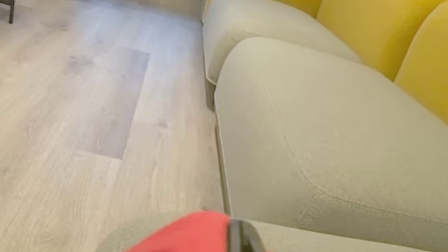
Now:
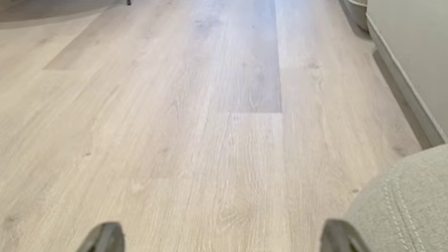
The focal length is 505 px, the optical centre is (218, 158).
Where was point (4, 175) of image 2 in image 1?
out of view
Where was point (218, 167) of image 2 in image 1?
[48, 195]
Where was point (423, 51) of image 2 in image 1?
[235, 137]
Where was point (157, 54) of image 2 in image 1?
[23, 79]
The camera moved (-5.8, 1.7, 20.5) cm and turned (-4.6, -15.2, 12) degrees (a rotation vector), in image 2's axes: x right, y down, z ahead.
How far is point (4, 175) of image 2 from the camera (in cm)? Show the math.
In image 1: out of view, so can't triangulate
Depth ≈ 104.2 cm
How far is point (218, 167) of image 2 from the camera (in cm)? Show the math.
In image 1: (48, 195)
Lens distortion: small
Corrected for the turn = (48, 195) rotated by (4.6, 15.2, -12) degrees = (194, 173)
Disparity in x = 194 − 218 = -24 px
Pixels from centre = 194 − 218 = -24 px
Depth = (focal length × move right − pixels from centre × move ahead) / disparity = (505 × (-5.8) − (-24) × 20.5) / (-24) = (-2929 − (-492)) / (-24) = -2437 / (-24) = 101.5 cm
